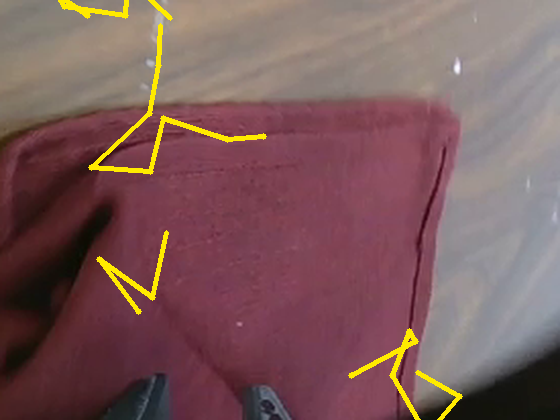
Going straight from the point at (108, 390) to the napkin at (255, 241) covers 6.2 centimetres.
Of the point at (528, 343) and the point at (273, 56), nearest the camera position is the point at (273, 56).
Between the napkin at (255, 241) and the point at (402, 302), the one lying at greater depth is the point at (402, 302).
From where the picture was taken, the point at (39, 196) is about 15.7 centimetres away.
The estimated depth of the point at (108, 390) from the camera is 17.5 centimetres.
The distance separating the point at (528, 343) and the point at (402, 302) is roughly 20.8 centimetres.
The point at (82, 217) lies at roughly 16.5 centimetres from the camera.
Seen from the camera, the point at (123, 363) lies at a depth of 17.9 centimetres.
